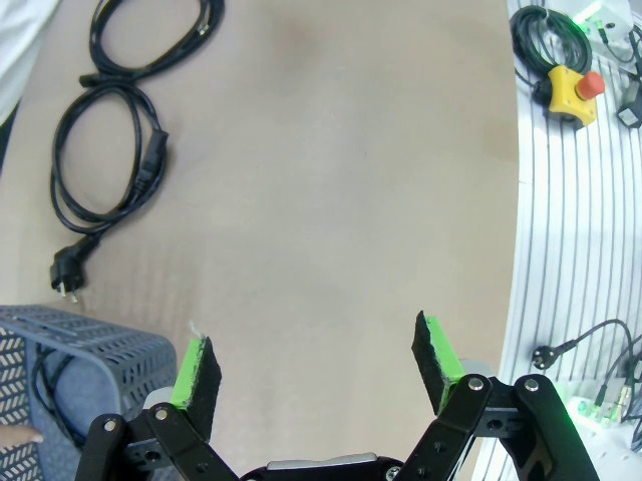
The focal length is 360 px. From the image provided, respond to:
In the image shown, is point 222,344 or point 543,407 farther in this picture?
point 222,344

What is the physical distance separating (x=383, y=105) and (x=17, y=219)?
43.0cm

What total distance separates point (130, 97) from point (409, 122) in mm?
282

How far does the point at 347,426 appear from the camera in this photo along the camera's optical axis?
31.1 cm

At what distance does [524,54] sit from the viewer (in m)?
0.470

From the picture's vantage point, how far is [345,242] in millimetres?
321

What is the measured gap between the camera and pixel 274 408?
0.312 metres

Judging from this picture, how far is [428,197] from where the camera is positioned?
1.062ft

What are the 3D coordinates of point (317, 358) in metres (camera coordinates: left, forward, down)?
(0.004, 0.315, 0.100)

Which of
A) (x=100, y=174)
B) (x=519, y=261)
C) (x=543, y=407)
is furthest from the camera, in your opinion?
(x=519, y=261)

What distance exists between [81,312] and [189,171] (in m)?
0.185

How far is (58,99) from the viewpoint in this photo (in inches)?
12.87

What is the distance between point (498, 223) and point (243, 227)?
24.0 centimetres

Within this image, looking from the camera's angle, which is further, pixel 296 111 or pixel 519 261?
pixel 519 261

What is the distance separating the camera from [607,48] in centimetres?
45.9

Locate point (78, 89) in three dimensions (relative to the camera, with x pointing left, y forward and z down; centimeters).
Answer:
(28.3, 32.8, -18.1)

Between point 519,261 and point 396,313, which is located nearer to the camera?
point 396,313

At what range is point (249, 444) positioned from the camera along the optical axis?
0.309 m

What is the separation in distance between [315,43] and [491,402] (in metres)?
0.352

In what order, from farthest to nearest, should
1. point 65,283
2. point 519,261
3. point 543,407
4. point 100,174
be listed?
1. point 519,261
2. point 100,174
3. point 65,283
4. point 543,407

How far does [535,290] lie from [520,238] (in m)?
0.080

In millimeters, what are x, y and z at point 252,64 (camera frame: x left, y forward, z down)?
(70, 330, -182)

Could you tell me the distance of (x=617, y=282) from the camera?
1.539ft
